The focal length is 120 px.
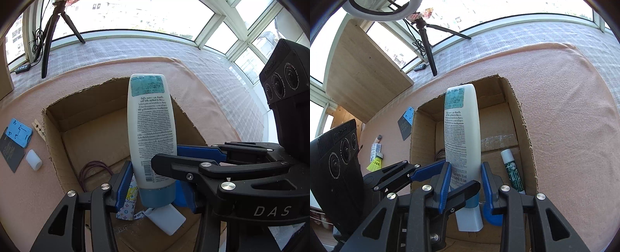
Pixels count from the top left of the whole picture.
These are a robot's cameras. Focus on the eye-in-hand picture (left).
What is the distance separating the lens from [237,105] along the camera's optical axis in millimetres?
433

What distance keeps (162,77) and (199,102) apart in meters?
0.224

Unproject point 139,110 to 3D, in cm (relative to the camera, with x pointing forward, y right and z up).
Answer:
(10.2, -1.5, 1.9)

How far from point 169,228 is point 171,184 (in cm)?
7.2

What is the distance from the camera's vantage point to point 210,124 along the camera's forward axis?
0.280 metres

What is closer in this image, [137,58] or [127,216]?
[127,216]

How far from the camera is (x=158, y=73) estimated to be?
0.292m

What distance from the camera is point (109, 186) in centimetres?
7.5

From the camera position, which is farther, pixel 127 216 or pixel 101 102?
pixel 101 102

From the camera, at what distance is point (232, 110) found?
384 mm

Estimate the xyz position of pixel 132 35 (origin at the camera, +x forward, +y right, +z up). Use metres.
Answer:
(0.355, -0.094, 0.387)

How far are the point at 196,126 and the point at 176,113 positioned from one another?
10.3 cm

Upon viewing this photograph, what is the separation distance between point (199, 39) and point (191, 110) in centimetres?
67.4

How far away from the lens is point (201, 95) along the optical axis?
0.323 meters

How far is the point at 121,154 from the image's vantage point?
16.6cm

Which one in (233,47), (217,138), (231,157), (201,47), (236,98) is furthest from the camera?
(233,47)

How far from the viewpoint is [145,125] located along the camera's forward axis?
10.3 cm
